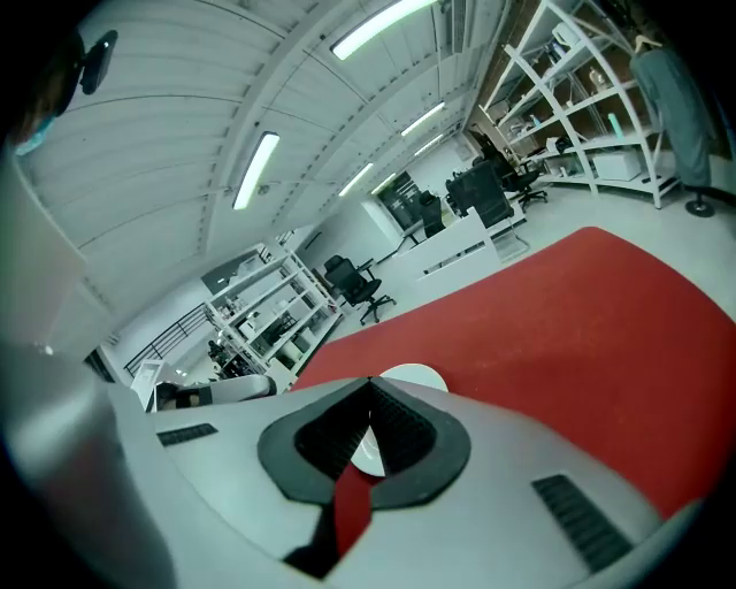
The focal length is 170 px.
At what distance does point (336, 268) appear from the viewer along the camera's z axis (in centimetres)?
265.5

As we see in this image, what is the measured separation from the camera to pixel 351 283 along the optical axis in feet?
8.828

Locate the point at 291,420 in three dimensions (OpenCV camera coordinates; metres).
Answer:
(-0.032, 0.052, 0.058)

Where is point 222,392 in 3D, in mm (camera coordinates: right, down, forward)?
(-129, 88, 112)

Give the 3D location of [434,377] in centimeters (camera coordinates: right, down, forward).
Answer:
(7.9, 10.6, 19.6)

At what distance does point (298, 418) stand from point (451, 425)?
0.202 feet

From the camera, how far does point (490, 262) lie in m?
0.544

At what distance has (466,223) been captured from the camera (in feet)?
1.716

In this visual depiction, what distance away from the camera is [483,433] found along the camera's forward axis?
47 mm

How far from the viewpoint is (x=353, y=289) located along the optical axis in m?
2.702

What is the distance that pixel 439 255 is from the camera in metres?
0.615

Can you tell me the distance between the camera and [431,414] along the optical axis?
6.3 cm

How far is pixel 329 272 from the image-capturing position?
263.5 centimetres
